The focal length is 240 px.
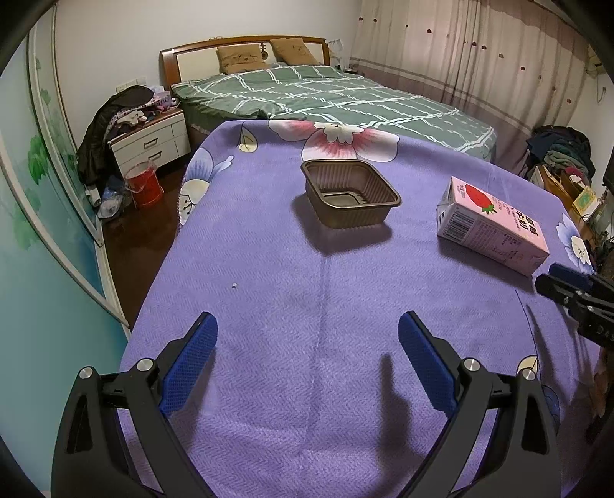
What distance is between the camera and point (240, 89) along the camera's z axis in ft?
4.346

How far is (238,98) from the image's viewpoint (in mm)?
1099

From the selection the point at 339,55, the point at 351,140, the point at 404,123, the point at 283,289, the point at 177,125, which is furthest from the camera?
the point at 339,55

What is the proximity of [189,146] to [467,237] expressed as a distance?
6.140ft

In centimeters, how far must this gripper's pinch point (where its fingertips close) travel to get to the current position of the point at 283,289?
2.4

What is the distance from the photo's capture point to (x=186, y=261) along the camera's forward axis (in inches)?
6.24

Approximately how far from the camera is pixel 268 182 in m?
0.223

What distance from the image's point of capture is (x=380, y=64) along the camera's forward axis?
223.3 centimetres

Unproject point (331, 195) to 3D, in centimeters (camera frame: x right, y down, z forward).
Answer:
(2.5, -5.2, 21.1)

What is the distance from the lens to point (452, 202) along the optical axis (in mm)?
162

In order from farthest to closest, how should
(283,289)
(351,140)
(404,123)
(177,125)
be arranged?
(177,125)
(404,123)
(351,140)
(283,289)

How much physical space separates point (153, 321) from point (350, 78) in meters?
2.549

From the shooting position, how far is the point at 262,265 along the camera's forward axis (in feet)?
0.520

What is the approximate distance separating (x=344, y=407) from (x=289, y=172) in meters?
0.214

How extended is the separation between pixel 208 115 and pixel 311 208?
4.500 ft

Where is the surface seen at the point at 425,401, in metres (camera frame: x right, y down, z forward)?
(0.068, 0.084, 0.100)

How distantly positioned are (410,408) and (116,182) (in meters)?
1.879

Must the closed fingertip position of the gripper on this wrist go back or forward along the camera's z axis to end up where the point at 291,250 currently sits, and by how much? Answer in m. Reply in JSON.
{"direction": "forward", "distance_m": 0.037}

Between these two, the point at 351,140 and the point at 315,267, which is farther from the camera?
the point at 351,140

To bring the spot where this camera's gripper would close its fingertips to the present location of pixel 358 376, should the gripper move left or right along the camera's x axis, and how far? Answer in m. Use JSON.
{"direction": "right", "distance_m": 0.029}

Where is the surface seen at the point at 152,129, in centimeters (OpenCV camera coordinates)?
(-104.4, -84.5, 120.8)

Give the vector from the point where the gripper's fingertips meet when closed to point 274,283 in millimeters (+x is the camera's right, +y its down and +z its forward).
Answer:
(-19, -15, 19)

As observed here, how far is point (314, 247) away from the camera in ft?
0.558

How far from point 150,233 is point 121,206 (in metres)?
0.451

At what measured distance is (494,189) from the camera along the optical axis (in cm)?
24.4

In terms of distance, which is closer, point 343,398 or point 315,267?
point 343,398
